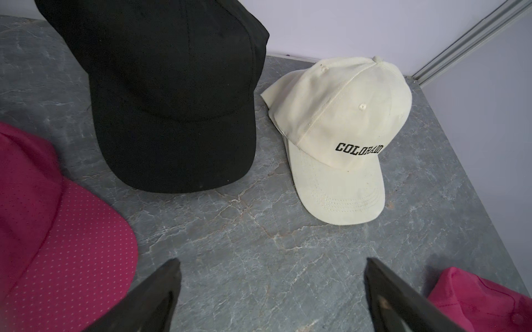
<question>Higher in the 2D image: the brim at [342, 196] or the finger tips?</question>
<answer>The brim at [342, 196].</answer>
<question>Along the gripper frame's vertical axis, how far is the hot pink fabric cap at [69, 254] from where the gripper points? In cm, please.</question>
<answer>Down 5.6cm.</answer>
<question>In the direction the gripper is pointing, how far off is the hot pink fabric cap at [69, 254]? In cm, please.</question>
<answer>~5.3cm.</answer>
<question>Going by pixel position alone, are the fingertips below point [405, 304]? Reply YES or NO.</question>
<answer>NO.</answer>
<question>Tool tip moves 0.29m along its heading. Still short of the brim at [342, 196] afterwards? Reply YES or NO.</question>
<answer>NO.</answer>
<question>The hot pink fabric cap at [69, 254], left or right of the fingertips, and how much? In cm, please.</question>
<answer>Left 17.9cm.</answer>
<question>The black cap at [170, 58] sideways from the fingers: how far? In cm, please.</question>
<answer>Left 8.5cm.</answer>
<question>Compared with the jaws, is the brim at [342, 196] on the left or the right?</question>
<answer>Right.</answer>
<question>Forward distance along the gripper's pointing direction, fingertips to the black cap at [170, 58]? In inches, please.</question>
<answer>~4.8in.</answer>
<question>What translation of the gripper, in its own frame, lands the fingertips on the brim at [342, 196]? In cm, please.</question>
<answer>Right 11.1cm; down 7.9cm; forward 16.5cm.</answer>
